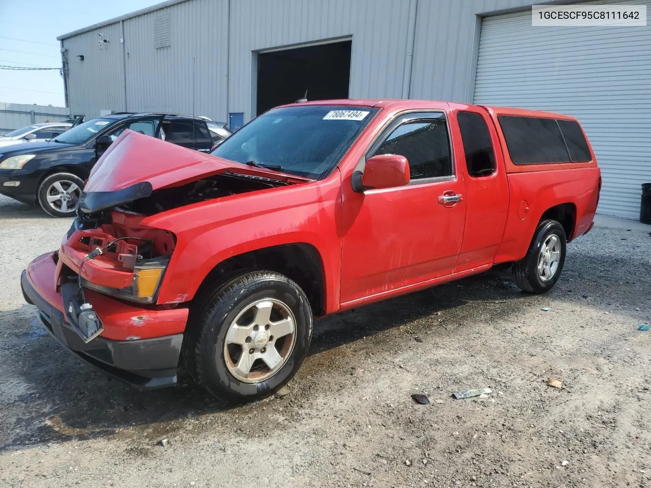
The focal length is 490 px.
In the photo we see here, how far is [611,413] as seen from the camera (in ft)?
9.83

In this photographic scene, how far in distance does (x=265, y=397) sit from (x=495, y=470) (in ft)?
4.42

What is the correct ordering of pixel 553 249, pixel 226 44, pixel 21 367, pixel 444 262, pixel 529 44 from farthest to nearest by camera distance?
1. pixel 226 44
2. pixel 529 44
3. pixel 553 249
4. pixel 444 262
5. pixel 21 367

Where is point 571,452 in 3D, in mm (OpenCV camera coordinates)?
(1303, 1104, 2598)

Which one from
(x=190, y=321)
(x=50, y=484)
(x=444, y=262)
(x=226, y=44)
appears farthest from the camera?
(x=226, y=44)

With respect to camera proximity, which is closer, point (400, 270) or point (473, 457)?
point (473, 457)

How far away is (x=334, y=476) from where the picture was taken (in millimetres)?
2365

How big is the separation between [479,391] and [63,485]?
7.86 ft

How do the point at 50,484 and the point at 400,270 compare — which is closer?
the point at 50,484

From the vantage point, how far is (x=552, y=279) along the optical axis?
5273 mm

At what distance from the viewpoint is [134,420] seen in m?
2.77

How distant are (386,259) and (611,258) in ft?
16.7

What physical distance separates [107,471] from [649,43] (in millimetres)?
11349

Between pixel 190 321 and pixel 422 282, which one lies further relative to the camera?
pixel 422 282

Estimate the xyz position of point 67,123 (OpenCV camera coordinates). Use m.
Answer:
(-9.90, -4.63, 18.84)

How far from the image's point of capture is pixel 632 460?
2.55 metres

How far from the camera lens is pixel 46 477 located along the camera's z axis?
228cm

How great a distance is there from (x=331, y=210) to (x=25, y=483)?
82.0 inches

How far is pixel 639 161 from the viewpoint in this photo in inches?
393

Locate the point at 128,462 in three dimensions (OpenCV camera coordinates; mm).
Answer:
(-966, 1073, 2412)

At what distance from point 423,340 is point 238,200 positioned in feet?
6.74

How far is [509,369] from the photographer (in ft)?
11.6

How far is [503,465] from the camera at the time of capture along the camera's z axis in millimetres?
2479
